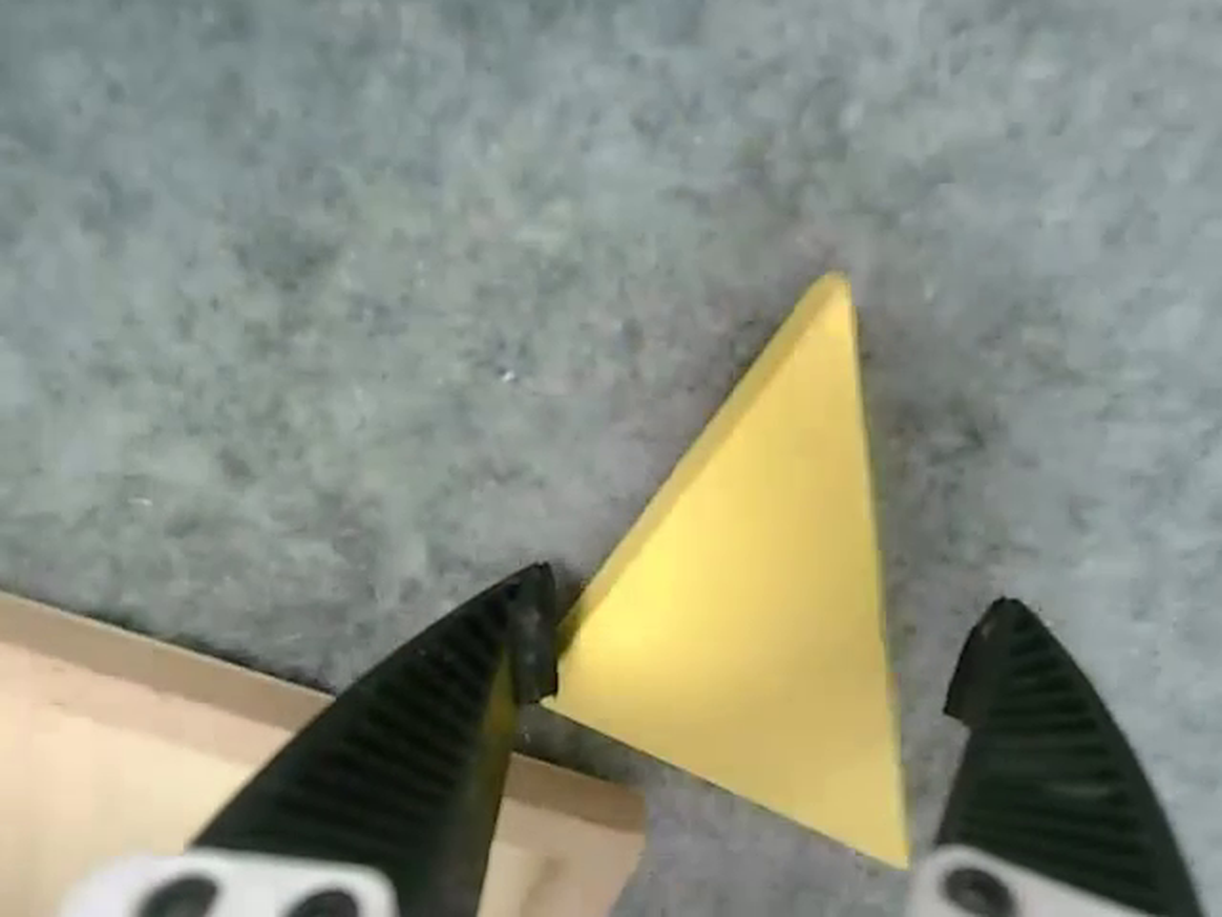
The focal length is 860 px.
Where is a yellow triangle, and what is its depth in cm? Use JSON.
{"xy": [728, 654], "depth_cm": 11.5}
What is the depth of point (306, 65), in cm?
9.2
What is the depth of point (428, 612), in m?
0.125
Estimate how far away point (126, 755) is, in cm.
13.6
